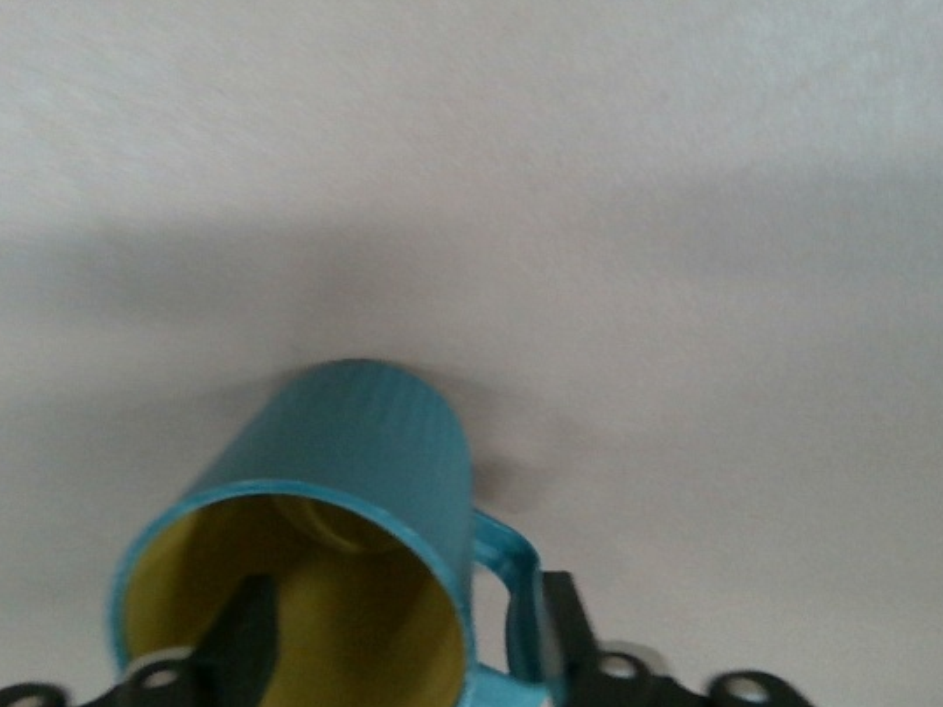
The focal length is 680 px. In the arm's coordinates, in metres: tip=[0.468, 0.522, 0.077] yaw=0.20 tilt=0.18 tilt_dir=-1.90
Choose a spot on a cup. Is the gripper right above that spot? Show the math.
Cup: pixel (363, 440)
Spot straight below the gripper: (437, 471)
Offset right in the image ≈ -0.011 m
Offset up in the image ≈ 0.038 m
Image right, in the arm's axes = (cos(yaw), sin(yaw)) = (cos(0.20), sin(0.20)) = (0.980, 0.199)
Image up, in the arm's axes = (-sin(yaw), cos(yaw)) = (-0.199, 0.980)
Move = offset right × image right + offset up × image up = -0.011 × (0.980, 0.199) + 0.038 × (-0.199, 0.980) = (-0.018, 0.035) m
Target = tip + move = (0.468, 0.522) + (-0.018, 0.035) = (0.450, 0.557) m
Length of the move = √((-0.018)² + 0.035²) = 0.039 m
Lined up (within 0.02 m)? 0.039 ≥ 0.02, so no
